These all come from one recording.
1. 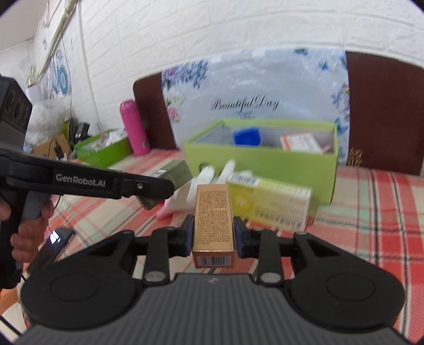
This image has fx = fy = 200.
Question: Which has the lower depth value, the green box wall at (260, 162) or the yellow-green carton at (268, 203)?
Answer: yellow-green carton

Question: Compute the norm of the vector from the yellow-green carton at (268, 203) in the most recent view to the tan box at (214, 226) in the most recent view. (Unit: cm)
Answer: 14.5

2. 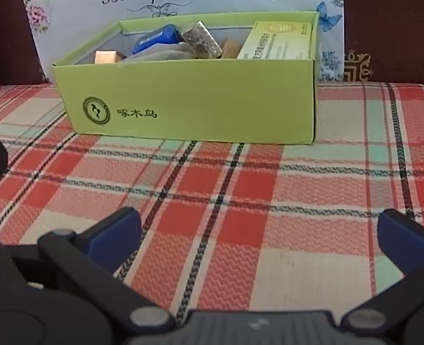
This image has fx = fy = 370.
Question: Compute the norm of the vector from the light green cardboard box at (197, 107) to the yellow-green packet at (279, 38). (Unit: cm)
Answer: 10.9

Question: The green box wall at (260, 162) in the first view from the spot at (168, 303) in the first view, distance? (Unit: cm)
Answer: 27.2

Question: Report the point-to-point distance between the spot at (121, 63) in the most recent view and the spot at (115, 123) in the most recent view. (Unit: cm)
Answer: 7.3

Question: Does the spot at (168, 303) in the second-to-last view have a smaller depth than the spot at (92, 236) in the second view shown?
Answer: yes

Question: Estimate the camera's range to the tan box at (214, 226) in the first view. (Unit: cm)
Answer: 12.3

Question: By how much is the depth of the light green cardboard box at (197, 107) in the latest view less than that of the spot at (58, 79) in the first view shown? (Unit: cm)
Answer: 63.0

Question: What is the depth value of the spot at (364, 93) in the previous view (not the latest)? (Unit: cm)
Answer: 27.5

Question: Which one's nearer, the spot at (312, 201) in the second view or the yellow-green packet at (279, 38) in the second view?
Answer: spot at (312, 201) in the second view

